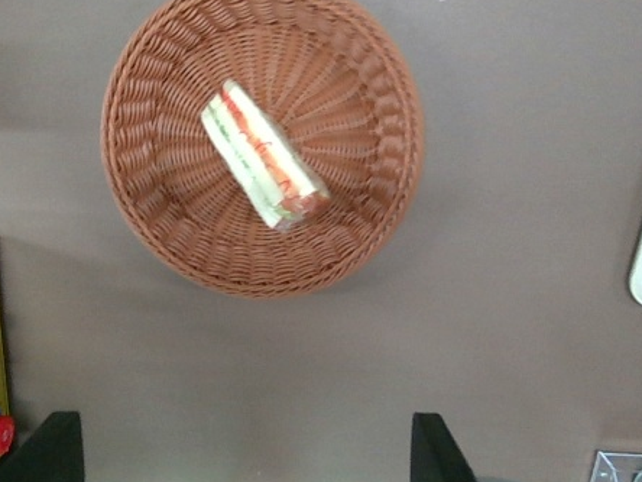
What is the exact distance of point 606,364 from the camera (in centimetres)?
64.2

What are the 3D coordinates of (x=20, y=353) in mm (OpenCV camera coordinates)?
(-344, 130, 624)

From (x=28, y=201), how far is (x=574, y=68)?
563mm

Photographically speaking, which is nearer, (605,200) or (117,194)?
(117,194)

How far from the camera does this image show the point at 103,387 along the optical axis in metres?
0.638

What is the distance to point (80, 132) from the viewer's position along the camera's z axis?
0.552 m

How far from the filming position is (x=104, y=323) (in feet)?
2.016

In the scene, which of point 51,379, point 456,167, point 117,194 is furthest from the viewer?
point 51,379

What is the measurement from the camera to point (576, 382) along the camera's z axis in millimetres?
648

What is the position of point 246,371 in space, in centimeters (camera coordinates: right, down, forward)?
(-8.6, 14.8, 63.6)

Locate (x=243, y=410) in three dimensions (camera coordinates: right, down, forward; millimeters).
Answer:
(-91, 198, 651)

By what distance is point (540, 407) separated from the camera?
0.657 metres

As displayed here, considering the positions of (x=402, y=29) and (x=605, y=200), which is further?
(x=605, y=200)

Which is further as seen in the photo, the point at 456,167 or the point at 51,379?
the point at 51,379

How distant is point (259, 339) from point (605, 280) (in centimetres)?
37.8

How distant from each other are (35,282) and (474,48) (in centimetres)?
51.6

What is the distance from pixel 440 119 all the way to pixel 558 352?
0.296 m

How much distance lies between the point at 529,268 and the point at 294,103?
30.3cm

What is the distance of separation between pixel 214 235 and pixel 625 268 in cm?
43.4

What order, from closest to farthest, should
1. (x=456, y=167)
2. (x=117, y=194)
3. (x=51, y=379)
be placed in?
(x=117, y=194), (x=456, y=167), (x=51, y=379)

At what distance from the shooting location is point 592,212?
58.9 centimetres

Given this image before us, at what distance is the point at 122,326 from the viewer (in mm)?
616

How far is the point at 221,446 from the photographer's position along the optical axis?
0.665 metres
